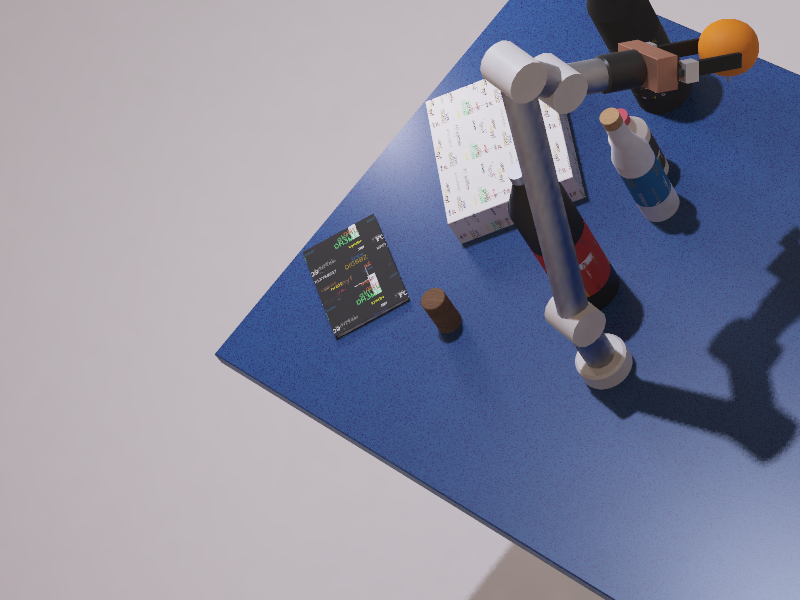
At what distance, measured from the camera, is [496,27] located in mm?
4376

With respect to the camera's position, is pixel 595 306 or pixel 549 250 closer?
pixel 549 250

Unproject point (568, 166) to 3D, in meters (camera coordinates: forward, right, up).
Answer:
(4.078, 0.256, 0.203)

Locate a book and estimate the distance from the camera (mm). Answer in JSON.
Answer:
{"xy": [355, 276], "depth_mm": 4194}

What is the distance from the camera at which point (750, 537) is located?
3.663 meters

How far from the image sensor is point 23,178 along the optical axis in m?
5.996

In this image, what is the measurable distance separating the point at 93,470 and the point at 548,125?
1.675m

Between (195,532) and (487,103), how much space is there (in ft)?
4.576

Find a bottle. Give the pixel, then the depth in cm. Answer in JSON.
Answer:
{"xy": [639, 169], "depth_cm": 392.1}

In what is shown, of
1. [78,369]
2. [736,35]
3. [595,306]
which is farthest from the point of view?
[78,369]

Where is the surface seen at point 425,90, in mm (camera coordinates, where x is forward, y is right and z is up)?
(5647, 54, 441)

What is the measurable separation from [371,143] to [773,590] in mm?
2219

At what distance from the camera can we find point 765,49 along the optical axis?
5.335 m

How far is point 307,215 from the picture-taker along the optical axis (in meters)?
5.589

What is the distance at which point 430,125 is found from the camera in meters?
4.238

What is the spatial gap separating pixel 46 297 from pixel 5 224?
264mm

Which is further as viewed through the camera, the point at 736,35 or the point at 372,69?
the point at 372,69

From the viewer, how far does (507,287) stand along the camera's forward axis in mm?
4071

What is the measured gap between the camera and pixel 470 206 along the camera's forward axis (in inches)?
161.93
